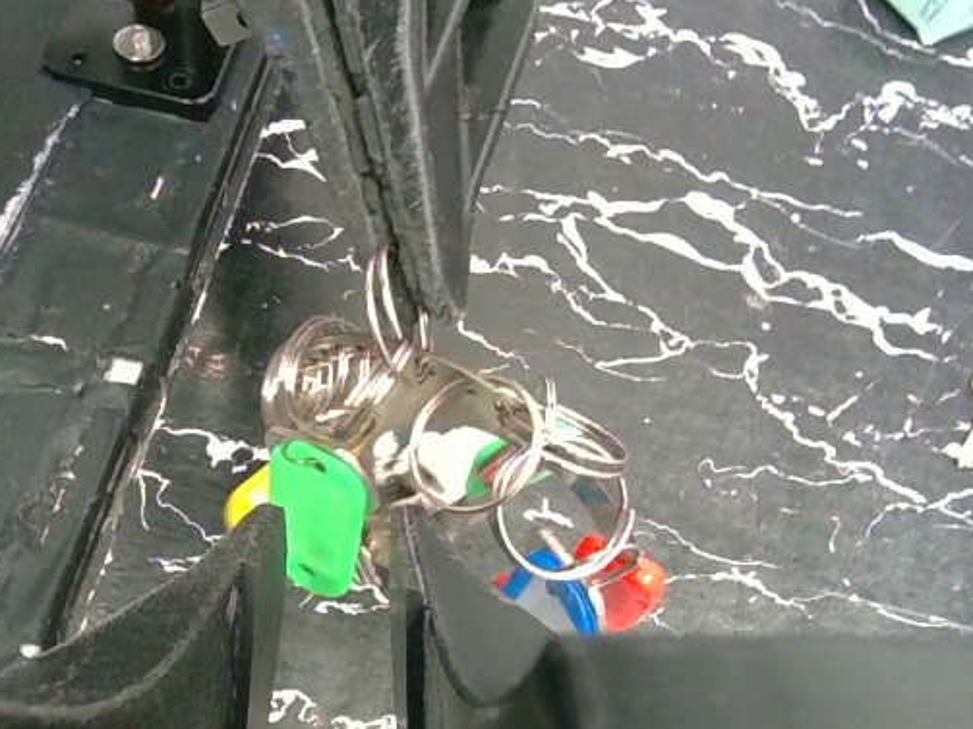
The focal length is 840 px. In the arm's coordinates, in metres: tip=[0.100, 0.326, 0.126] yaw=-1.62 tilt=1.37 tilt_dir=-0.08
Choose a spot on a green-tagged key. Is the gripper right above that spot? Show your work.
Green-tagged key: at (322, 492)
Spot straight below the gripper: (330, 531)
Gap right in the image ~ -0.002 m
Gap up in the image ~ 0.007 m
Image right, in the arm's axes = (cos(yaw), sin(yaw)) = (cos(-1.62), sin(-1.62)) = (-0.049, -0.999)
Image up, in the arm's axes = (-sin(yaw), cos(yaw)) = (0.999, -0.049)
Move = gap right * image right + gap up * image up = -0.002 * (-0.049, -0.999) + 0.007 * (0.999, -0.049) = (0.007, 0.002) m
Target = tip + move = (0.100, 0.326) + (0.007, 0.002) = (0.107, 0.328) m
Length of the move = sqrt(0.007**2 + 0.002**2) = 0.007 m
Lined up (within 0.02 m)? 0.007 < 0.02, so yes
